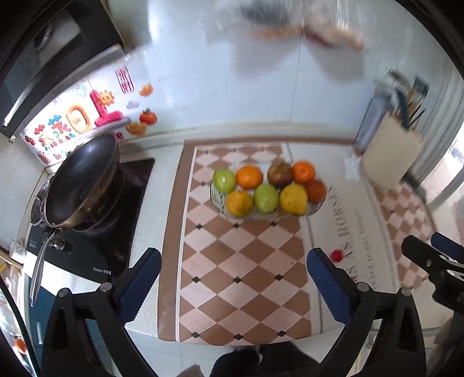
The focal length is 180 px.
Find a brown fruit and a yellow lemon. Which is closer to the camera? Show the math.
Brown fruit: at (279, 175), depth ≈ 39.3 cm
Yellow lemon: at (293, 199), depth ≈ 35.3 cm
Comparison: 35.3 < 39.3
Closer: yellow lemon
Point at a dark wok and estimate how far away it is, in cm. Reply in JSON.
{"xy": [81, 183], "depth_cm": 41.3}
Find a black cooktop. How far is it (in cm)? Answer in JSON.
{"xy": [86, 246], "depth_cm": 36.9}
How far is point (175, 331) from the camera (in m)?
0.272
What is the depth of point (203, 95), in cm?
43.6
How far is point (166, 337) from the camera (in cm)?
26.2
